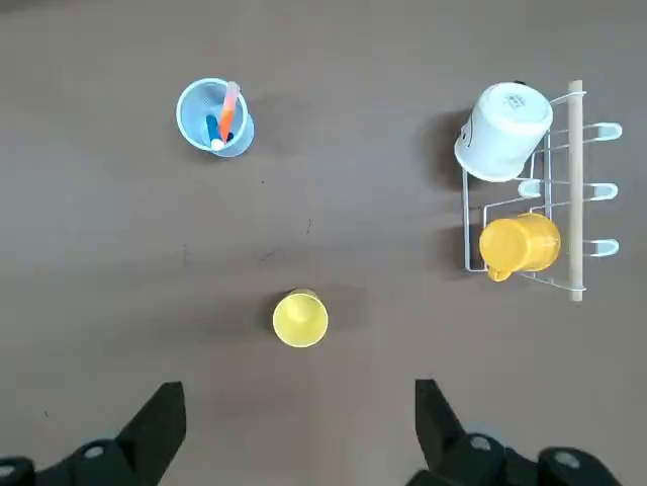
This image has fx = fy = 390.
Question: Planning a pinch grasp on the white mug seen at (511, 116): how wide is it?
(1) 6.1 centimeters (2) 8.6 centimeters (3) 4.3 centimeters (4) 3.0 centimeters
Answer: 2

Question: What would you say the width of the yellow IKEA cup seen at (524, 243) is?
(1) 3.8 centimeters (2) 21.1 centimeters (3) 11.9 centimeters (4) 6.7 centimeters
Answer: 4

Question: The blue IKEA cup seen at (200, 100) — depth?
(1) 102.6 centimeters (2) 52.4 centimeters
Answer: 2

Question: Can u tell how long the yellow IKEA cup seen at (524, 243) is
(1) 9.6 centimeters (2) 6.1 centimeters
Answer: 1

